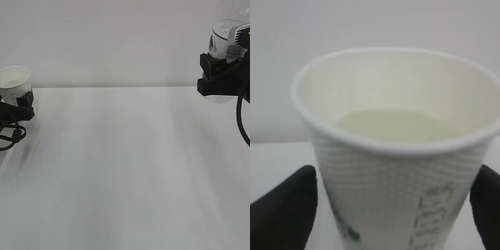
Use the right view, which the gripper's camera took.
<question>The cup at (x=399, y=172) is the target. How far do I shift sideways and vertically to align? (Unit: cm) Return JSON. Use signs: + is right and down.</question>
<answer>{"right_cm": 0.1, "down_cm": -3.2}</answer>
